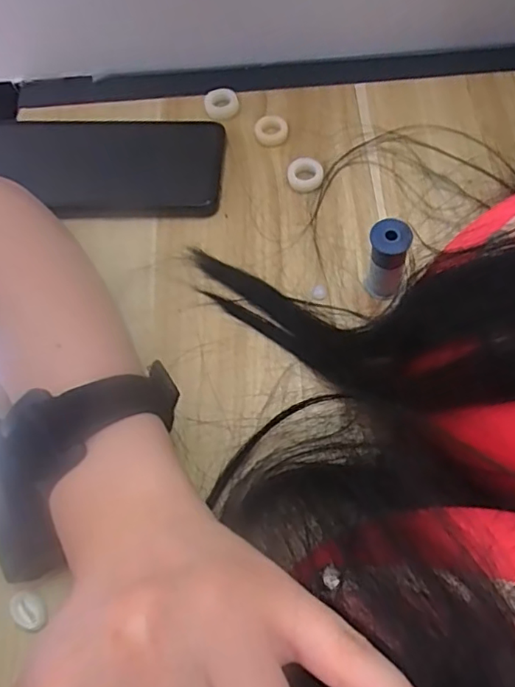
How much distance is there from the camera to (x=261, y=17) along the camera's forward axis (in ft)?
1.154

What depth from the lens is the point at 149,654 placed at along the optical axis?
146 mm

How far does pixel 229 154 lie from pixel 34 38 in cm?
12.9

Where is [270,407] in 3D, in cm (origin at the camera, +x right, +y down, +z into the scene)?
(0.9, 3.4, 29.8)

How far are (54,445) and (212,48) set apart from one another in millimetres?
297

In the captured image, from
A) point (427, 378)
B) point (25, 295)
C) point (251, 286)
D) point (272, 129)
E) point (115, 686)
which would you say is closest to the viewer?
point (115, 686)

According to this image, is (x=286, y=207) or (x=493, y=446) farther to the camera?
(x=286, y=207)

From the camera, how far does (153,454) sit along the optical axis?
0.229 metres

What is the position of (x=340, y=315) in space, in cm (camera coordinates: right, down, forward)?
(5.0, -1.7, 31.7)

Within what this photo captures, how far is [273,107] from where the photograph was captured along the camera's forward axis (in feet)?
1.312

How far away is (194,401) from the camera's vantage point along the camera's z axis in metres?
0.307

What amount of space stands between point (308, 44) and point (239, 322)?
0.761 feet

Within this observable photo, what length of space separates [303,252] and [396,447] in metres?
0.151

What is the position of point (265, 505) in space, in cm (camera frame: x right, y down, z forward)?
(0.5, 7.4, 25.7)

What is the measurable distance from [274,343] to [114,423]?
0.111 metres

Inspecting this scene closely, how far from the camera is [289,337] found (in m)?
0.314

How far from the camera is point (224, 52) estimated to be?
39.9 cm

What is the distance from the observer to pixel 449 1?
0.395 metres

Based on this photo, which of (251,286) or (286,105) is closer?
(251,286)

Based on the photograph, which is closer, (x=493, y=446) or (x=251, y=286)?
(x=493, y=446)

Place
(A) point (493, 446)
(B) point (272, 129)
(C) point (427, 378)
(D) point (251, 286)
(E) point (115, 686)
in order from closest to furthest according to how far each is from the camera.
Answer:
1. (E) point (115, 686)
2. (A) point (493, 446)
3. (C) point (427, 378)
4. (D) point (251, 286)
5. (B) point (272, 129)

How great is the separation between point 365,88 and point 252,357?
225mm

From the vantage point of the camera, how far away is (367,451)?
0.244 m
